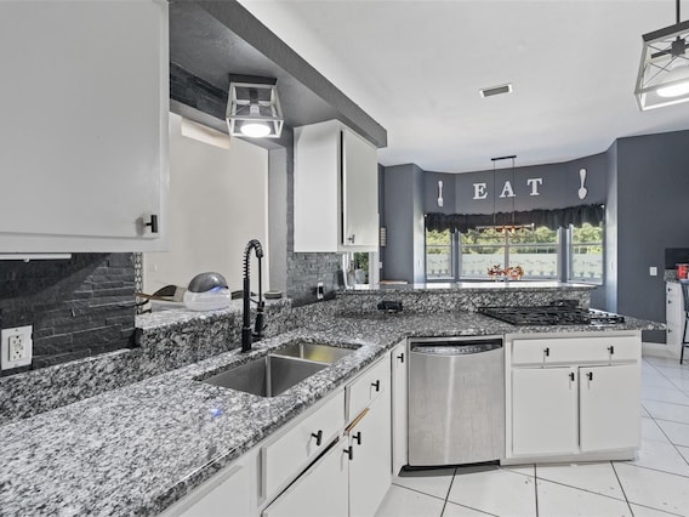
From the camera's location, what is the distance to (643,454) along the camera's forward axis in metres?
2.50

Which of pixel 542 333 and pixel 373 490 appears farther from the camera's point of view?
pixel 542 333

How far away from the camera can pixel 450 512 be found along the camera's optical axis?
2004 mm

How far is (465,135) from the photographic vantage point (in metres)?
4.89

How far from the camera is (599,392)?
235 cm

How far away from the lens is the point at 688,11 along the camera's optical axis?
2.31 meters

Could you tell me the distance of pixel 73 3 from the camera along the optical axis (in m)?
0.97

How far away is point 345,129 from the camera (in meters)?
2.59

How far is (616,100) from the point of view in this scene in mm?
3720

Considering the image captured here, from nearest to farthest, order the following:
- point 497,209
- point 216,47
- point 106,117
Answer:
point 106,117 → point 216,47 → point 497,209

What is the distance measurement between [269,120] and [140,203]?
98 centimetres

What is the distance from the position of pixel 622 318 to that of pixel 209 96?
9.61ft

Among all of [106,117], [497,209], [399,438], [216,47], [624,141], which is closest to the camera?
[106,117]

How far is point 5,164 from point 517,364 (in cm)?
252

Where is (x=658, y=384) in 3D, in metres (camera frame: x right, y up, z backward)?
(3.13, -1.25, -3.76)

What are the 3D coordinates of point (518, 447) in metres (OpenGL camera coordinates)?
(1.09, -1.18, -2.36)

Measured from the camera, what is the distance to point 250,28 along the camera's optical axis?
5.38ft

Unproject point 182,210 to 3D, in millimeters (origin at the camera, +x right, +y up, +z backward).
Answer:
(-2105, 622, -4909)

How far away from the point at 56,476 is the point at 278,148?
222cm

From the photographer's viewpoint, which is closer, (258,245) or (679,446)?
(258,245)

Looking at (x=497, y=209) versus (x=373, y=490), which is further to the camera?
(x=497, y=209)

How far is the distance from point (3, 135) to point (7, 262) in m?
0.46

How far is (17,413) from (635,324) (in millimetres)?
3073
